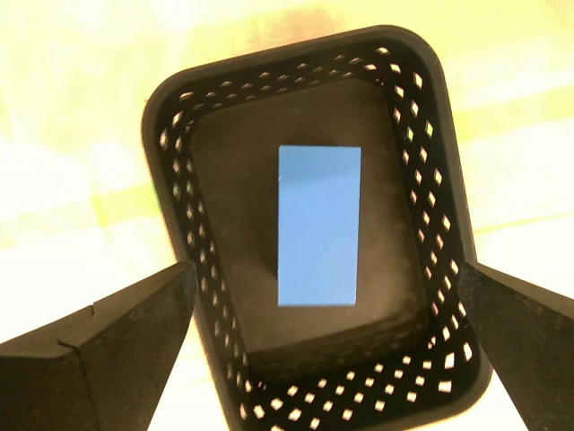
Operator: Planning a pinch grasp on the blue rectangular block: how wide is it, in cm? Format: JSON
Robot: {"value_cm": 4.0}
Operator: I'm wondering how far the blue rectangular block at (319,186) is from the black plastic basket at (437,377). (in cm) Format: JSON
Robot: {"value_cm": 13.1}
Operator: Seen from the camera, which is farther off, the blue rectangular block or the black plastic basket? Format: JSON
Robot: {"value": "black plastic basket"}
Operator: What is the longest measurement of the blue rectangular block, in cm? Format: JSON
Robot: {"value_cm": 8.0}
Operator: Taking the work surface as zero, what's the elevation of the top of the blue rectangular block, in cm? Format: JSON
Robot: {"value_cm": 4.5}
